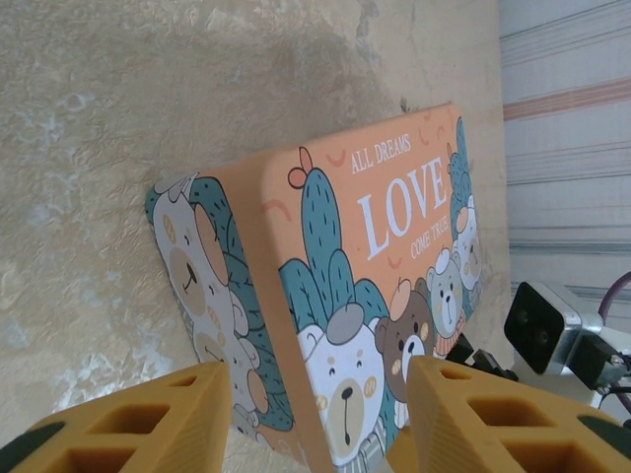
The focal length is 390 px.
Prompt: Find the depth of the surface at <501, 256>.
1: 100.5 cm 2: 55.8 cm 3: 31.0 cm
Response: 2

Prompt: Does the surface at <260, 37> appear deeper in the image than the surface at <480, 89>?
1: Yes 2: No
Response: 2

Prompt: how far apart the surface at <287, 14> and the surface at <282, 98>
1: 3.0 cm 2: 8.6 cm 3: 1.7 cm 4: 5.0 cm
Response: 4

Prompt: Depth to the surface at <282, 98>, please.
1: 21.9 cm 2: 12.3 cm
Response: 1

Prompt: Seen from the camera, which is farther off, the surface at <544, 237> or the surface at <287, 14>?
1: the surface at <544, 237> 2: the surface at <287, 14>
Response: 1

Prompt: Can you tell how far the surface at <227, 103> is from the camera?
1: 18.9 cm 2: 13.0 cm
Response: 1

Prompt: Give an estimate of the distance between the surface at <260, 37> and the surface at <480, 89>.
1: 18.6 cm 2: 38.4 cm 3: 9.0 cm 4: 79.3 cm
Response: 2

